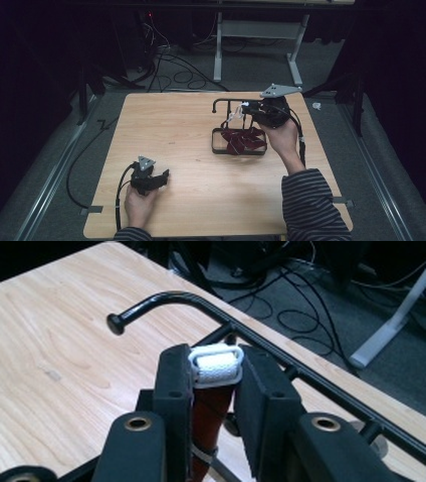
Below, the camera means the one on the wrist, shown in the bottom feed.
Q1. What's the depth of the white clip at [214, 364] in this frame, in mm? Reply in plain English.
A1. The white clip at [214, 364] is at a depth of 101 millimeters.

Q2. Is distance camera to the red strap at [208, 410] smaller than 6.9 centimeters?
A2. Nope

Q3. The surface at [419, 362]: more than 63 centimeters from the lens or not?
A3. Yep

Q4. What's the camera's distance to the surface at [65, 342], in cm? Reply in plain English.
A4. Along the camera's viewing axis, the surface at [65, 342] is 42.7 centimeters out.

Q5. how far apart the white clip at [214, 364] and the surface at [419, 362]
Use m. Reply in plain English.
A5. The surface at [419, 362] lies at a distance from the white clip at [214, 364] of about 1.615 meters.

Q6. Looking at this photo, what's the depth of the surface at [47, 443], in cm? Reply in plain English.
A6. From the lens, the surface at [47, 443] is about 32.5 centimeters away.

